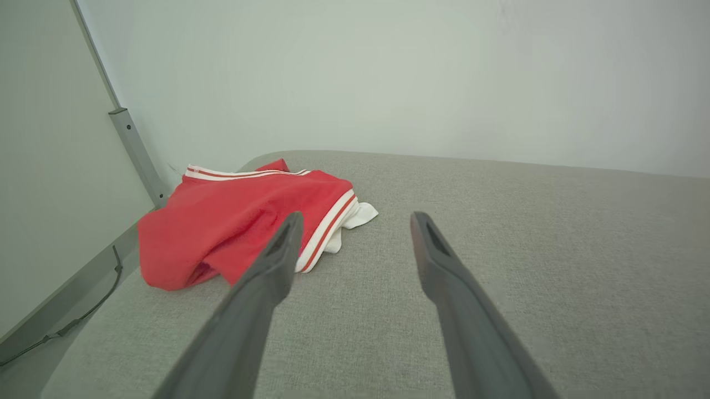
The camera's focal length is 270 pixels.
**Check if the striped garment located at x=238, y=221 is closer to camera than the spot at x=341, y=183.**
yes

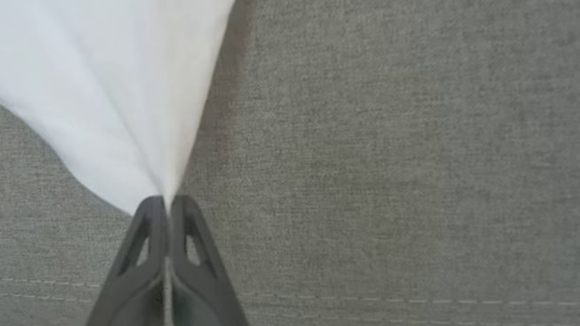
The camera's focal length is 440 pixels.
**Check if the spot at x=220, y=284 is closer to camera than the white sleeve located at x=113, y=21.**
yes

